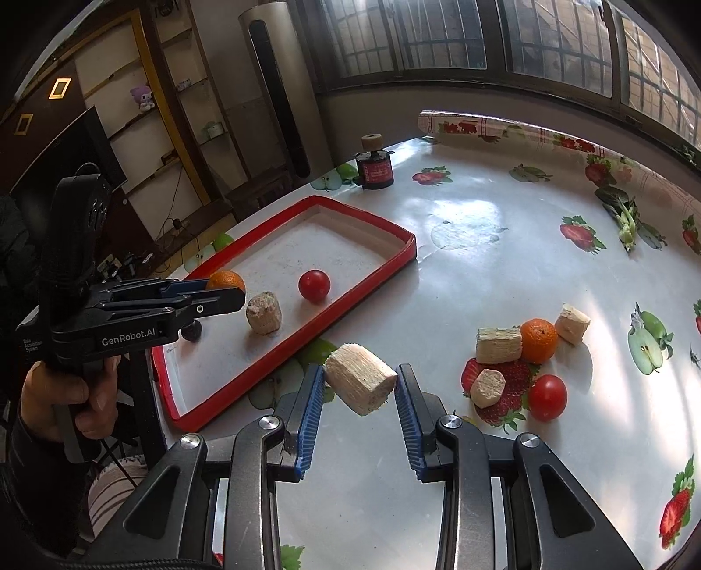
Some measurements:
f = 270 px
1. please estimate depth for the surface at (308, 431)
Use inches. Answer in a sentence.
The surface at (308, 431) sits about 3.1 inches away.
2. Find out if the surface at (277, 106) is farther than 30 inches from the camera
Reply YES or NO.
YES
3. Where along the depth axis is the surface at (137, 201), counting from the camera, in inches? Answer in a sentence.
I'd estimate 55.6 inches.
